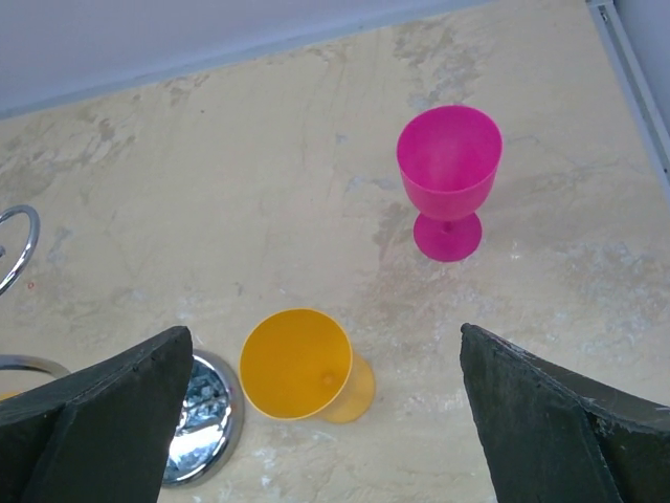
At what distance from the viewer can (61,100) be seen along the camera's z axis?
0.751m

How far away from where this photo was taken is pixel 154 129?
0.676m

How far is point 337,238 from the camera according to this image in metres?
0.542

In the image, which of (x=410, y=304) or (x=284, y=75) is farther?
(x=284, y=75)

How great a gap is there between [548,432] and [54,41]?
2.730ft

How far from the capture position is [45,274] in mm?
618

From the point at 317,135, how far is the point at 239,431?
375mm

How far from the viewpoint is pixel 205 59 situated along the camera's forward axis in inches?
27.91

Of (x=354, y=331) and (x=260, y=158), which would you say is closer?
(x=354, y=331)

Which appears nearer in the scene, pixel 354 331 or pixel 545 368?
pixel 545 368

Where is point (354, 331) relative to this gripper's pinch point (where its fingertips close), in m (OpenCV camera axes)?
(0.025, 0.059, 0.349)

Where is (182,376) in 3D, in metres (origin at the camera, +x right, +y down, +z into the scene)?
(-0.047, 0.038, 0.137)

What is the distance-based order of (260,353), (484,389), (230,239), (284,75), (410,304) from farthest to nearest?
(284,75), (230,239), (410,304), (260,353), (484,389)

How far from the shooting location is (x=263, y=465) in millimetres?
463

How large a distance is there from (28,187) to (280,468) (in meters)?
0.574

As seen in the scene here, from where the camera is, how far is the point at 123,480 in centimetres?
9.7

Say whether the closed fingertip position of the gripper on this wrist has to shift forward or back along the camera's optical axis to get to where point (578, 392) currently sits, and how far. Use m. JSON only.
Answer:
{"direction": "back", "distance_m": 0.061}

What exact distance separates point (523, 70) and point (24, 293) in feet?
2.380

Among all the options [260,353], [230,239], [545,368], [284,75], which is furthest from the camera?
[284,75]

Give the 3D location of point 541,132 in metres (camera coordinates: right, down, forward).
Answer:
(0.244, -0.140, 0.538)

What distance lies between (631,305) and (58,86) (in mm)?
879

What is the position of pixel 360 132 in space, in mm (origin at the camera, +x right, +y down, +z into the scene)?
(33, -154, 593)

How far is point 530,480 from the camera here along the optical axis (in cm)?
9.7

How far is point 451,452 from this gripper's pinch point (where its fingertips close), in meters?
0.347

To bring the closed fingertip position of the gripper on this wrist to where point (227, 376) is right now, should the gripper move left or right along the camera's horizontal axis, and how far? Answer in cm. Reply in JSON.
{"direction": "left", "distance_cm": 11.4}

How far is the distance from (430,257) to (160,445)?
42.1cm

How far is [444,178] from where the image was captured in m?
0.381
